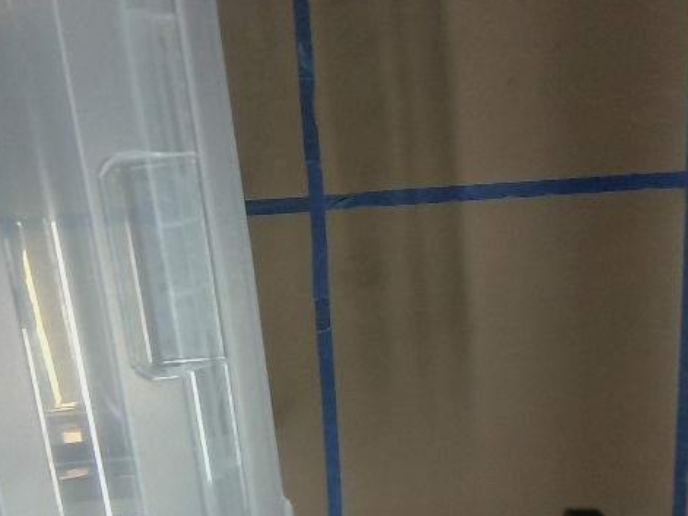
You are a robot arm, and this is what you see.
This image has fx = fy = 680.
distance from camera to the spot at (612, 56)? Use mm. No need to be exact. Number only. 428
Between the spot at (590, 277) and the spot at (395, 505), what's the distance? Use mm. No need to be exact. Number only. 202
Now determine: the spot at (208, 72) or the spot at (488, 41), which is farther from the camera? spot at (488, 41)
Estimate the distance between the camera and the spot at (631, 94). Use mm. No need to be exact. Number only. 431
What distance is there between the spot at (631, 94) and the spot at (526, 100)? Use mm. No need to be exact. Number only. 64
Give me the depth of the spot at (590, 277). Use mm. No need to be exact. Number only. 448
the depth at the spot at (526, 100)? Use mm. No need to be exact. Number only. 429
